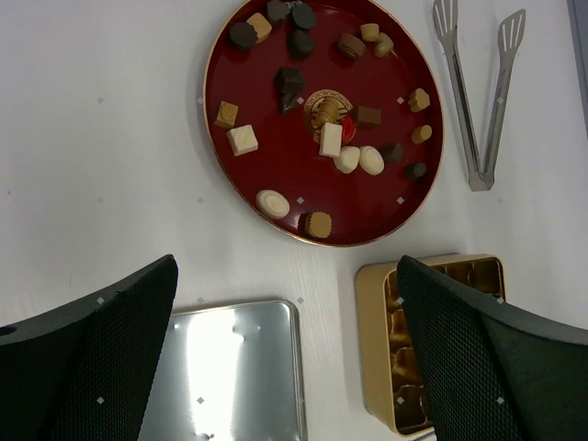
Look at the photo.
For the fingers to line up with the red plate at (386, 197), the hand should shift 12 cm right.
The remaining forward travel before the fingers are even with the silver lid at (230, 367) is 4 cm.
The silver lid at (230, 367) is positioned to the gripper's left.
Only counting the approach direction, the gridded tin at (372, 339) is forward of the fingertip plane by 7 cm.
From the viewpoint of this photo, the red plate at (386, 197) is 45 cm away.
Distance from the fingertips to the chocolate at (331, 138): 28 cm.
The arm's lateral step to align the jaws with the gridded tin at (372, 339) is 9 cm right.
